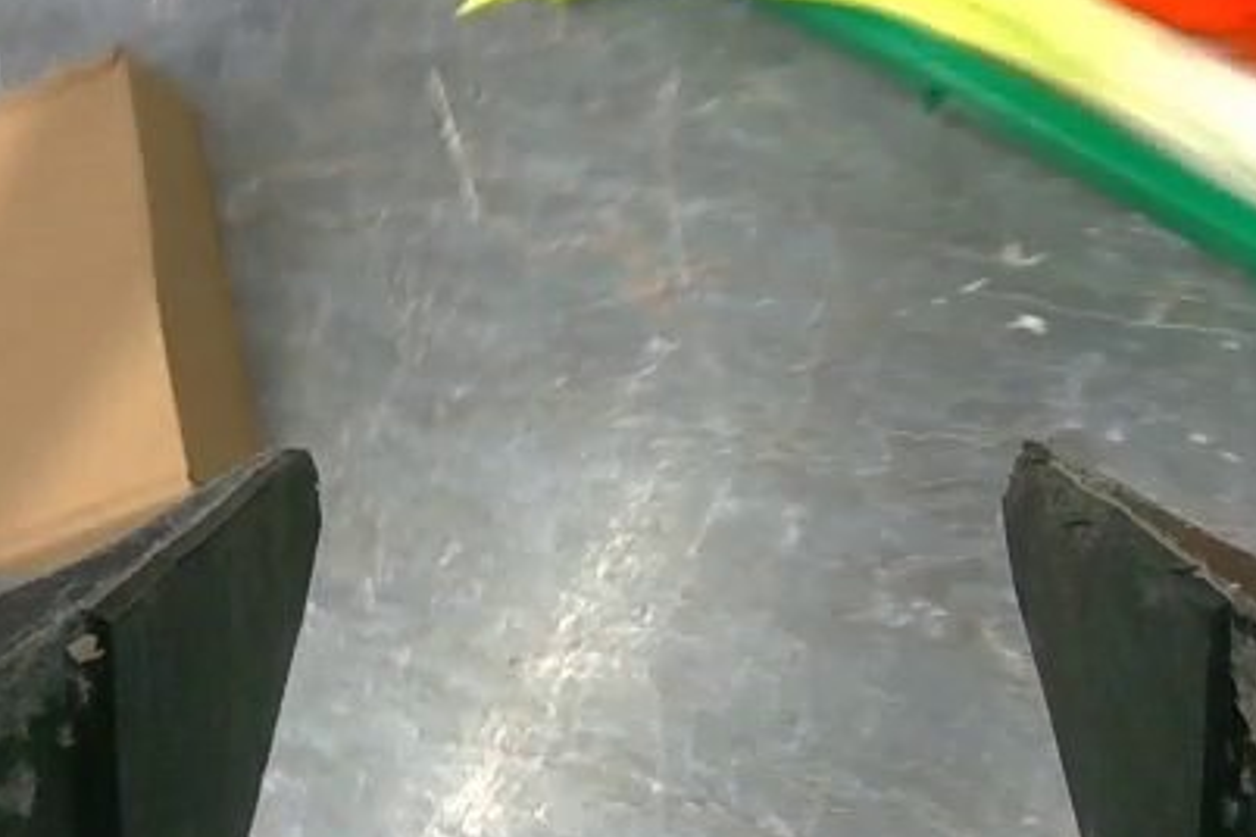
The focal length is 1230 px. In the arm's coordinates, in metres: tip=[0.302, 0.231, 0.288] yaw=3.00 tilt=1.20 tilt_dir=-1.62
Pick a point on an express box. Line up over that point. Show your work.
Express box: pixel (73, 304)
Where the gripper would land: (869, 627)
Error right in the image ≈ -0.277 m
Error up in the image ≈ 0.119 m
Image right, in the arm's axes = (cos(yaw), sin(yaw)) = (cos(3.00), sin(3.00)) = (-0.990, 0.141)
Image up, in the arm's axes = (-sin(yaw), cos(yaw)) = (-0.141, -0.990)
Move = error right * image right + error up * image up = -0.277 * (-0.990, 0.141) + 0.119 * (-0.141, -0.990) = (0.257, -0.157) m
New position = tip + move = (0.302, 0.231) + (0.257, -0.157) = (0.559, 0.074) m
Distance to move = sqrt(0.257^2 + (-0.157)^2) = 0.301 m
Lined up to begin with (within 0.02 m)? 0.301 >= 0.02, so no
